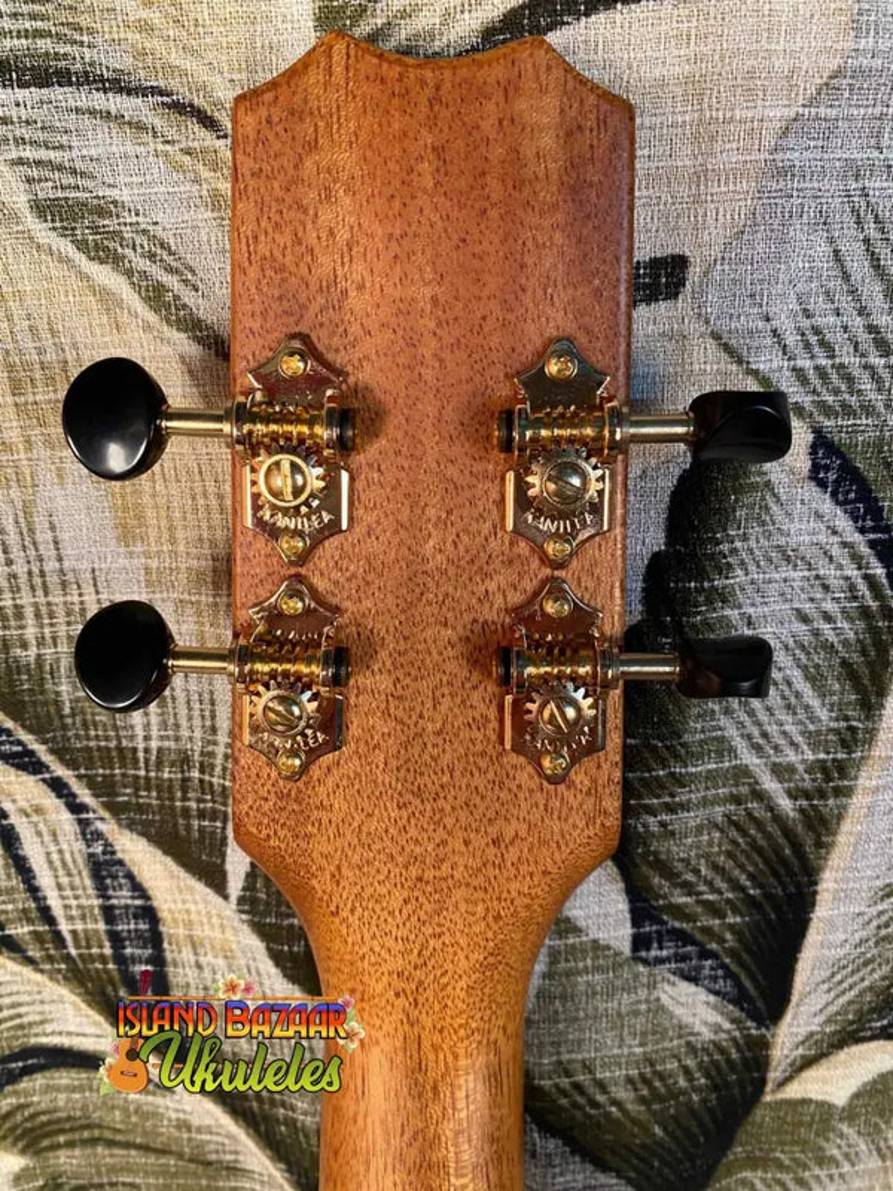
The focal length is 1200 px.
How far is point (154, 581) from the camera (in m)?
0.246
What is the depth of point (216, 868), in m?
0.253
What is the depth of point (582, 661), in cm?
20.0
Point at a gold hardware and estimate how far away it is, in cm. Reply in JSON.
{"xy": [286, 445], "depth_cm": 19.6}
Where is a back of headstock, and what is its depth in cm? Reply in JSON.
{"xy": [429, 554], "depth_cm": 20.5}
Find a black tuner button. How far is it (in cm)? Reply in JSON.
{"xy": [115, 419], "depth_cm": 19.4}
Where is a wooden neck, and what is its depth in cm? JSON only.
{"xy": [430, 1086], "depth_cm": 21.5}
